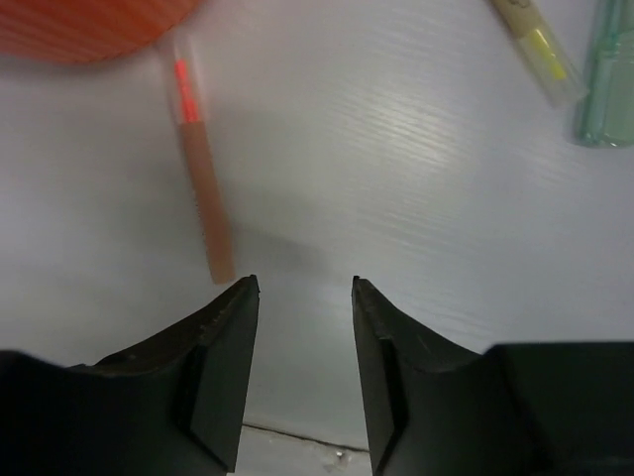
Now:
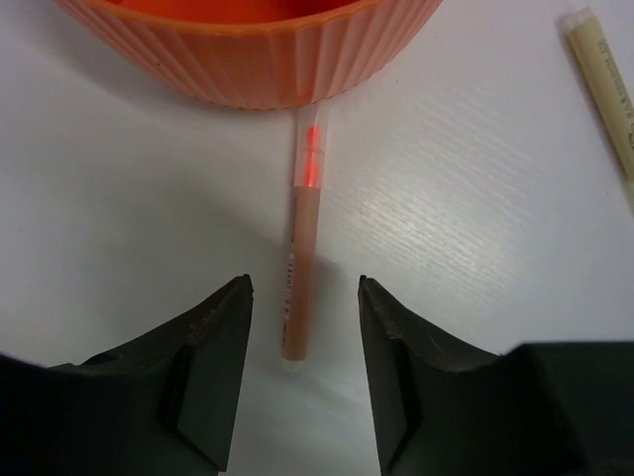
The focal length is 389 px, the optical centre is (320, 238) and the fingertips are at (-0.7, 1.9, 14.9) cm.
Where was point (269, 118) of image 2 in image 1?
[134, 58]
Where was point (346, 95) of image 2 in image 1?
[202, 18]
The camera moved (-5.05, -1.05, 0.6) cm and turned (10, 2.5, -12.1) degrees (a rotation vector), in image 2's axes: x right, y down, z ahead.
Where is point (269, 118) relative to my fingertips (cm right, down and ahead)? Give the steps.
Same point in image 1: (134, 58)
Lens distortion: small
With the camera's turn undone = (134, 58) rotated by (-10, -2.5, 12.1) degrees = (160, 98)
Parallax in x = 160 - 269 = -109 px
Pixels from centre = 160 - 320 = -160 px
Depth = (focal length * move right - pixels from centre * move ahead) / parallax = (389 * (-5.05) - (-160) * 0.6) / (-109) = (-1964.45 - (-96)) / (-109) = -1868.45 / (-109) = 17.1 cm
Right of the camera = (x - centre x) * depth / focal length = (269 - 320) * 17.1 / 389 = -2.2 cm
Down from the camera = (y - centre y) * depth / focal length = (118 - 238) * 17.1 / 389 = -5.3 cm
From the fingertips = (right, down, depth) - fingertips = (-2.2, -5.3, 17.1) - (-0.7, 1.9, 14.9) = (-1.5, -7.2, 2.2) cm
Is that point where the fingertips would close? no
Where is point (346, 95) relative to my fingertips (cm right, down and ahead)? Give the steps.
Same point in image 1: (202, 18)
Lens distortion: small
With the camera's turn undone = (202, 18) rotated by (-10, -2.5, 12.1) degrees = (233, 79)
Parallax in x = 233 - 346 = -113 px
Pixels from centre = 233 - 320 = -87 px
Depth = (focal length * move right - pixels from centre * move ahead) / parallax = (389 * (-5.05) - (-87) * 0.6) / (-113) = (-1964.45 - (-52.2)) / (-113) = -1912.25 / (-113) = 16.9 cm
Right of the camera = (x - centre x) * depth / focal length = (346 - 320) * 16.9 / 389 = 1.1 cm
Down from the camera = (y - centre y) * depth / focal length = (95 - 238) * 16.9 / 389 = -6.2 cm
From the fingertips = (right, down, depth) - fingertips = (1.1, -6.2, 16.9) - (-0.7, 1.9, 14.9) = (1.8, -8.1, 2.0) cm
Is that point where the fingertips would close? no
